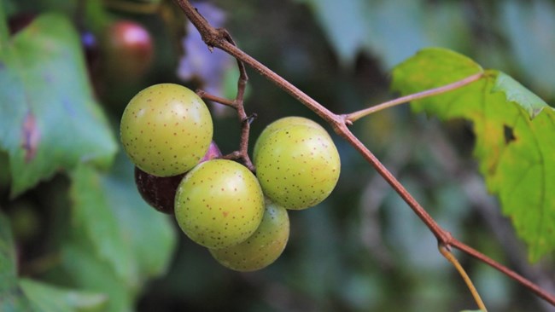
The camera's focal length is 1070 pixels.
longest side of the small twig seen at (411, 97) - 3.9 cm
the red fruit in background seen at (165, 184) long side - 2.3 cm
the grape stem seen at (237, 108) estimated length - 3.7 cm
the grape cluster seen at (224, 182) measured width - 5.0 cm
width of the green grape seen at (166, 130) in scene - 2.2 cm
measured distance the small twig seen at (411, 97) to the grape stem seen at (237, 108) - 6.1 cm
